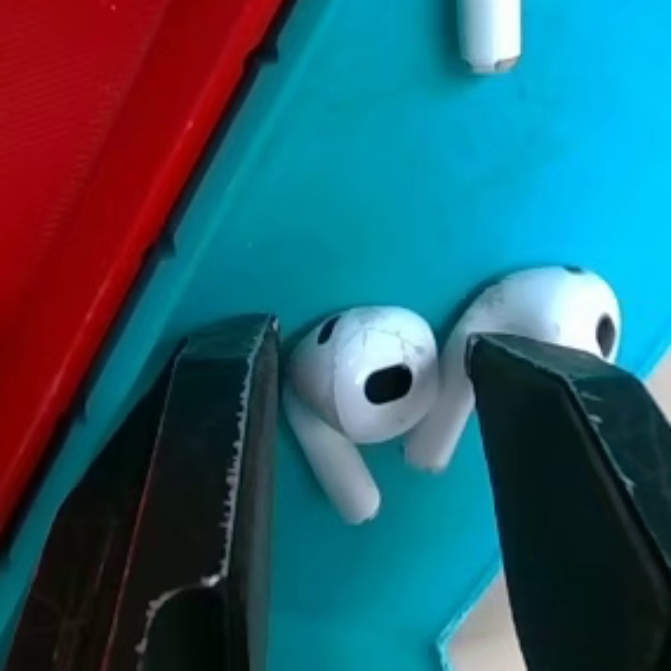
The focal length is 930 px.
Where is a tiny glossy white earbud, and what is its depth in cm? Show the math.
Location: (359, 387)
Opposite edges: (313, 475), (398, 309)
Size in pixels = √((398 − 313)² + (475 − 309)²) = 186 px
Actual size ≈ 2.1 cm
Depth = focal length × actual size / size in pixels = 930 × 2.1 / 186 = 10.5 cm
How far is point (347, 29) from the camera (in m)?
0.095
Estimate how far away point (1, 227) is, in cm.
10.3
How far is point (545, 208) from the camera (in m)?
0.112
